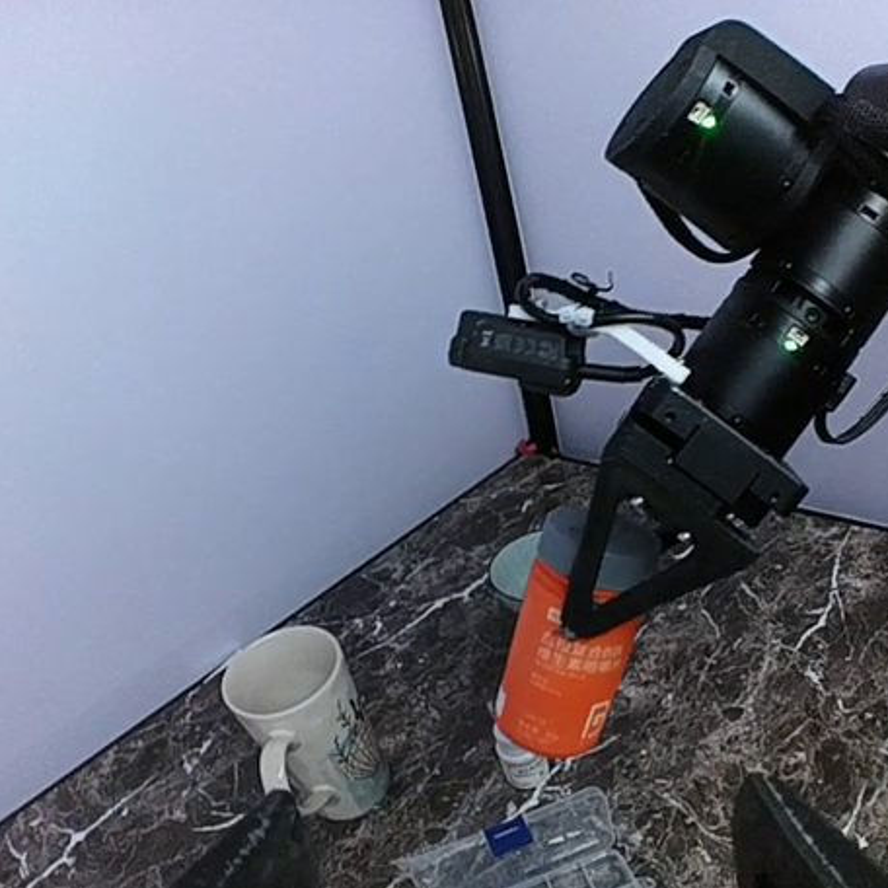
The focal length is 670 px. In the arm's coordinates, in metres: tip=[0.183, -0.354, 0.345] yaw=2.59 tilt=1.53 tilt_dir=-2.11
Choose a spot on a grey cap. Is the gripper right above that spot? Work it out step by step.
Grey cap: at (633, 548)
Where the gripper would land: below the image
Offset right in the image ≈ 0.034 m
Offset up in the image ≈ 0.157 m
Image right, in the arm's axes = (cos(yaw), sin(yaw)) = (cos(2.59), sin(2.59)) = (-0.852, 0.524)
Image up, in the arm's axes = (-sin(yaw), cos(yaw)) = (-0.524, -0.852)
Move = offset right × image right + offset up × image up = 0.034 × (-0.852, 0.524) + 0.157 × (-0.524, -0.852) = (-0.111, -0.116) m
New position = tip + move = (0.183, -0.354) + (-0.111, -0.116) = (0.072, -0.470) m
Length of the move = √((-0.111)² + (-0.116)²) = 0.161 m
Lined up (within 0.02 m)? 0.161 ≥ 0.02, so no
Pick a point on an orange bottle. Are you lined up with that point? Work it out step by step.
Orange bottle: at (559, 684)
Where the gripper would land: below the image
Offset right in the image ≈ -0.004 m
Offset up in the image ≈ 0.144 m
Image right, in the arm's axes = (cos(yaw), sin(yaw)) = (cos(2.59), sin(2.59)) = (-0.852, 0.524)
Image up, in the arm's axes = (-sin(yaw), cos(yaw)) = (-0.524, -0.852)
Move = offset right × image right + offset up × image up = -0.004 × (-0.852, 0.524) + 0.144 × (-0.524, -0.852) = (-0.072, -0.125) m
New position = tip + move = (0.183, -0.354) + (-0.072, -0.125) = (0.111, -0.479) m
Length of the move = √((-0.072)² + (-0.125)²) = 0.144 m
Lined up (within 0.02 m)? 0.144 ≥ 0.02, so no
